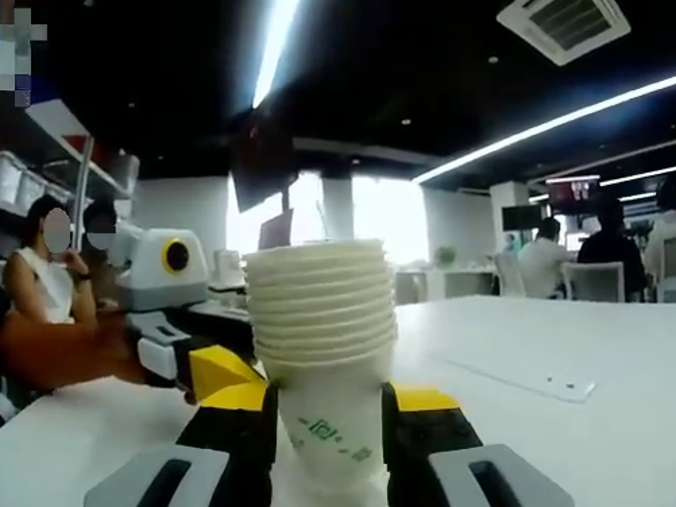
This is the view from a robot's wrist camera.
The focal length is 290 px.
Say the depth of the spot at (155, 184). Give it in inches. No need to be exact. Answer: 170 inches
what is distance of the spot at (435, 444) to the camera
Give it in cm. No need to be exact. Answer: 6 centimeters
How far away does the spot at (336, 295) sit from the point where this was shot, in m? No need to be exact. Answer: 0.10 meters
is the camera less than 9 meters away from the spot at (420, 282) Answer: yes
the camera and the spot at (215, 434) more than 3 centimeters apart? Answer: yes
